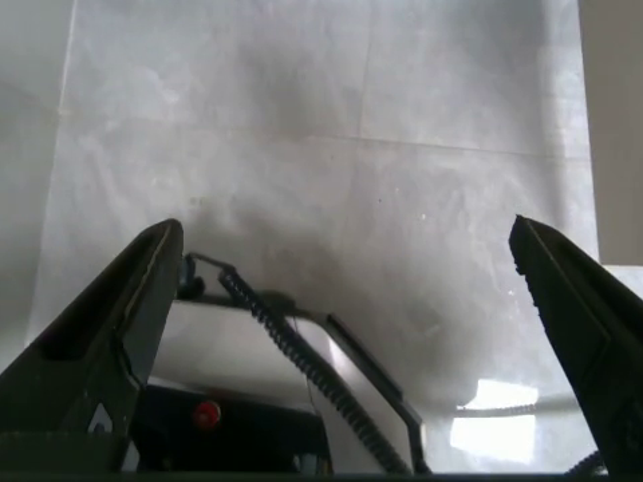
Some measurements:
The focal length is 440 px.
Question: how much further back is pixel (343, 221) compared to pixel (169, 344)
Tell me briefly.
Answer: My estimate is 20.1 cm.

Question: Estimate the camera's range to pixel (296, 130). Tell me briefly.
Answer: That's 69.0 cm.

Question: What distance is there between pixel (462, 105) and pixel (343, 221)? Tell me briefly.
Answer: About 24.3 cm, straight-line.

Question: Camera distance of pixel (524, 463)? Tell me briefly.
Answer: Estimated at 60.7 cm.

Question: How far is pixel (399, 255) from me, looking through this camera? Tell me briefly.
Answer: 64.9 cm or so.

